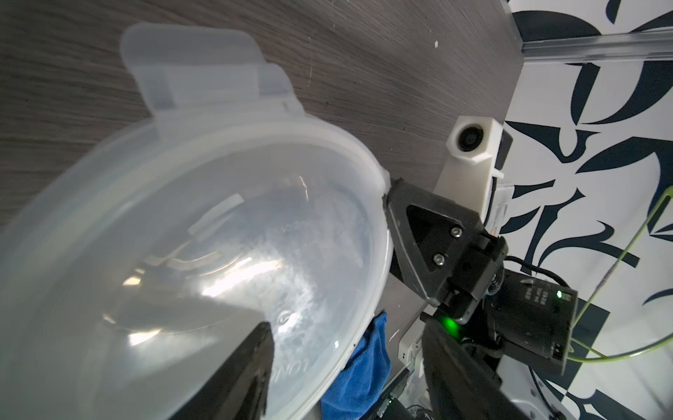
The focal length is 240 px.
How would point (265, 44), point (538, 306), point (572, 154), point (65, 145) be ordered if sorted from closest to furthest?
point (65, 145)
point (265, 44)
point (538, 306)
point (572, 154)

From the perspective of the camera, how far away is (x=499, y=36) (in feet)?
1.248

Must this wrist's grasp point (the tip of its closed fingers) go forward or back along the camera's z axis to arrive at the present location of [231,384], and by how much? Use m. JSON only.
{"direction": "back", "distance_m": 0.031}

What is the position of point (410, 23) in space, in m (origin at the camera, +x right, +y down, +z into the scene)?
(0.064, -0.157, 0.219)

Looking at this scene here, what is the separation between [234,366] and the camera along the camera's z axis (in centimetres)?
7.0

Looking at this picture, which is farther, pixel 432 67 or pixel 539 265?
pixel 539 265

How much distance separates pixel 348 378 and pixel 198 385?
19.2 centimetres

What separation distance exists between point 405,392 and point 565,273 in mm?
451

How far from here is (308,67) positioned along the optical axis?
16.2cm

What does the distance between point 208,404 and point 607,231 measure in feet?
2.359

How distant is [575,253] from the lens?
1.698ft

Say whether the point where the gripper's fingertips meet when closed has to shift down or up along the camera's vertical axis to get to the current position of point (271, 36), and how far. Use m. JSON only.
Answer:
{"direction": "up", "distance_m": 0.143}

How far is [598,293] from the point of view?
49.8 centimetres

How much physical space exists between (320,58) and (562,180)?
62.4 centimetres

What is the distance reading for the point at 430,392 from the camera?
8.5cm

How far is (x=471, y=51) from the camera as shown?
1.059 ft

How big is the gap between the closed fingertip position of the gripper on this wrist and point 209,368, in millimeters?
118

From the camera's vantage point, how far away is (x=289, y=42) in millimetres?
147

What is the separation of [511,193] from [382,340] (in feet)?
1.095

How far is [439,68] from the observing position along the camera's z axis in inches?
10.96

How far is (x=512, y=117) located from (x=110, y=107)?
71.7 cm

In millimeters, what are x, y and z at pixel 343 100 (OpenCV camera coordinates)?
(1, -78, 191)

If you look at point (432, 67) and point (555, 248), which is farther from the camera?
point (555, 248)

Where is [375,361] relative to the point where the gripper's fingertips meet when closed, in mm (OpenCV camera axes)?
(47, 161, 239)

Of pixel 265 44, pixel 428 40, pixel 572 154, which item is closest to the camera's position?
pixel 265 44

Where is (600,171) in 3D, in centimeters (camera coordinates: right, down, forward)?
(53.4, -6.0, 48.3)

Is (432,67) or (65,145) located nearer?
(65,145)
